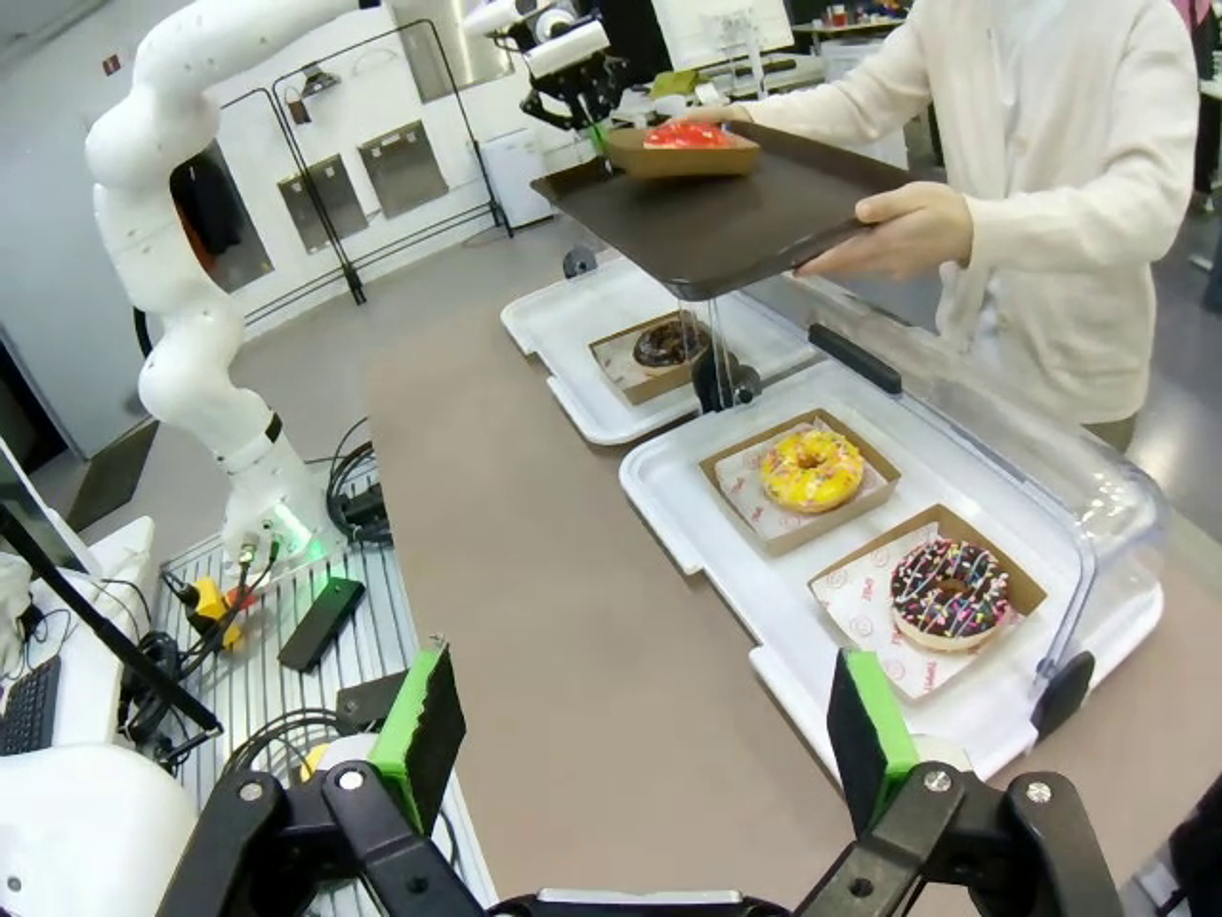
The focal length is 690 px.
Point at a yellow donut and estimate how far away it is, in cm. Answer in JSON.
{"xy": [812, 472], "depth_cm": 60.4}
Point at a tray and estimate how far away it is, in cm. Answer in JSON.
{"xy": [760, 214], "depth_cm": 56.4}
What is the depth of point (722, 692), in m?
0.50
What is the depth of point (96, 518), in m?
2.86
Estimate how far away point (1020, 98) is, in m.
0.55
